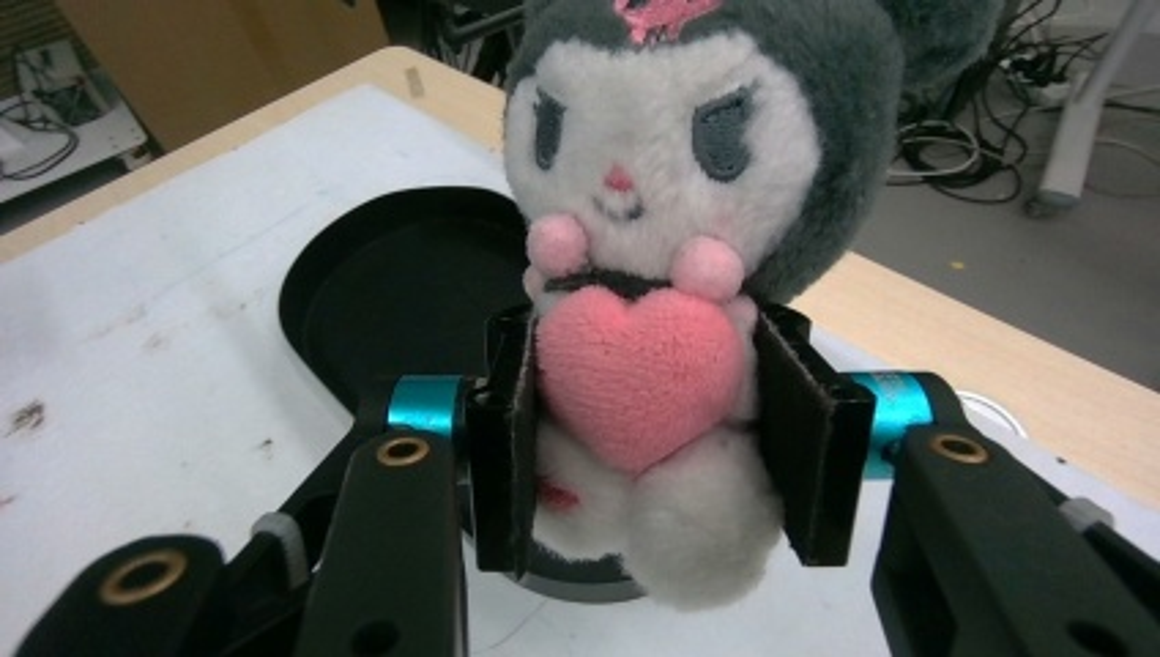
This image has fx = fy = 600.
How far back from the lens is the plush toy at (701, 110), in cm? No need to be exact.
Roughly 8 cm from the viewpoint.
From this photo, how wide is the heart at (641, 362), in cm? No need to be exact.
I'd estimate 3 cm.
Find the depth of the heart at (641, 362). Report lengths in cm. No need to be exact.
Around 8 cm.
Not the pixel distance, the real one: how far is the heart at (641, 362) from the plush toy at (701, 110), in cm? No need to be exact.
Around 4 cm.
